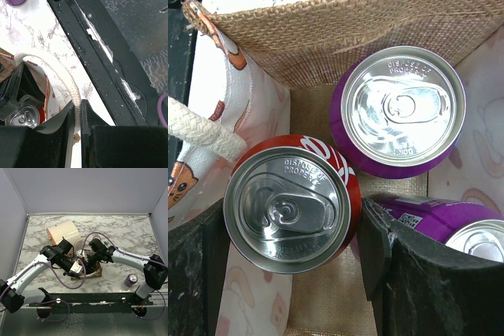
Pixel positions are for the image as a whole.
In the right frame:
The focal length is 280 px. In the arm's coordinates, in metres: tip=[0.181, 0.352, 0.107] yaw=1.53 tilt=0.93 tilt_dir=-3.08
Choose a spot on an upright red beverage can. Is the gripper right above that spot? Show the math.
Upright red beverage can: at (289, 206)
Where the gripper would land: (295, 202)
Offset right in the image ≈ 0.003 m
Offset up in the image ≈ 0.002 m
Image right, in the arm's axes = (cos(yaw), sin(yaw)) = (cos(1.53), sin(1.53)) = (0.041, 0.999)
Image up, in the arm's axes = (-sin(yaw), cos(yaw)) = (-0.999, 0.041)
Move = offset right × image right + offset up × image up = 0.003 × (0.041, 0.999) + 0.002 × (-0.999, 0.041) = (-0.002, 0.003) m
New position = tip + move = (0.181, 0.352) + (-0.002, 0.003) = (0.179, 0.355) m
Length of the move = √((-0.002)² + 0.003²) = 0.004 m
Lined up (within 0.02 m)? 0.004 < 0.02, so yes
